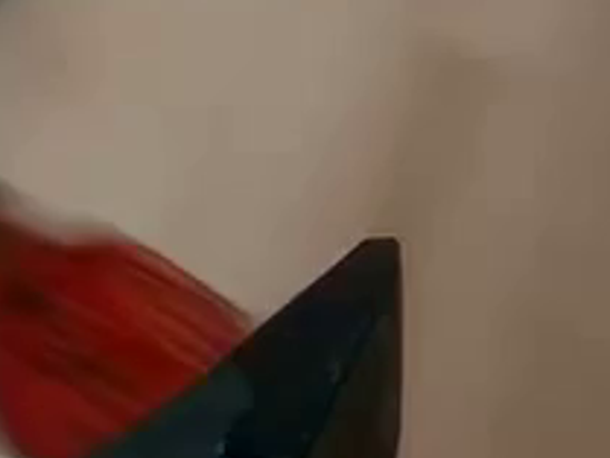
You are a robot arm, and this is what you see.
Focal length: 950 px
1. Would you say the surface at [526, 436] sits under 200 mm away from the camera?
no
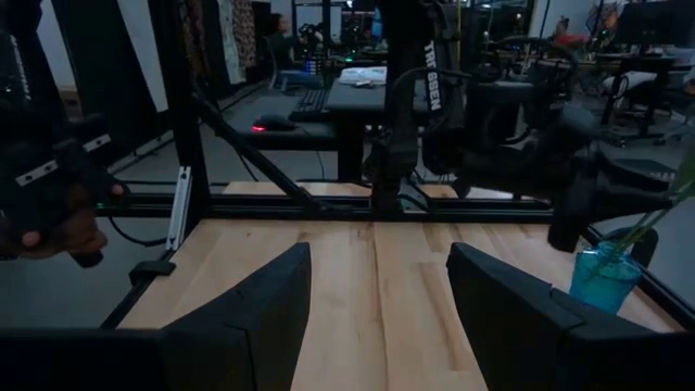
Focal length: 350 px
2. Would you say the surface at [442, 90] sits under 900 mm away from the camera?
yes
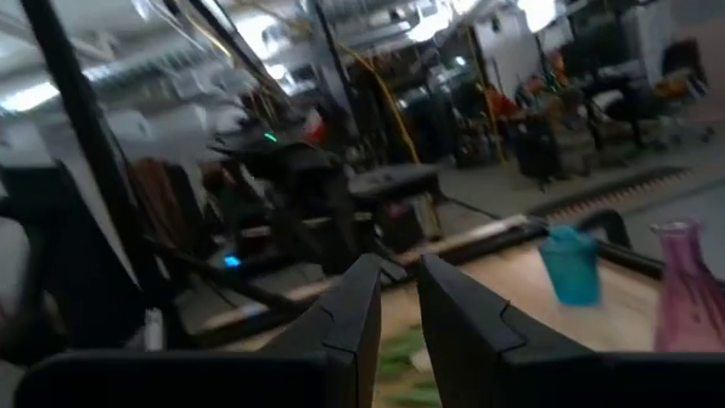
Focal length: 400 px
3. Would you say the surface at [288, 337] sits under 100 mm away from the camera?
yes
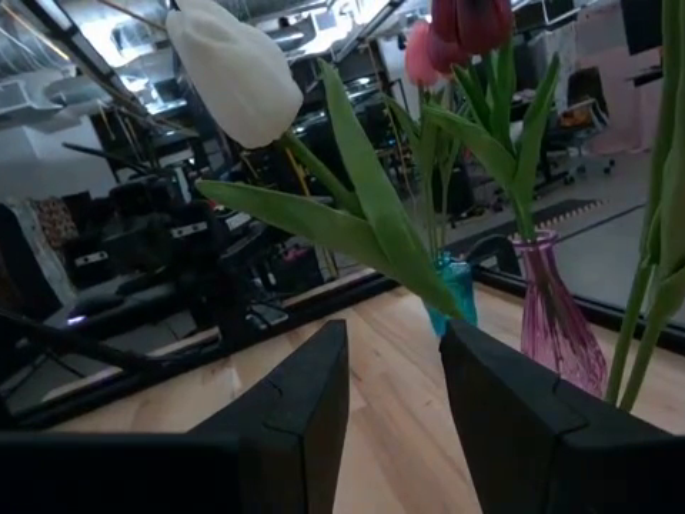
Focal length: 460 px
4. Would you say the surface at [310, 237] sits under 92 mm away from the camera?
no
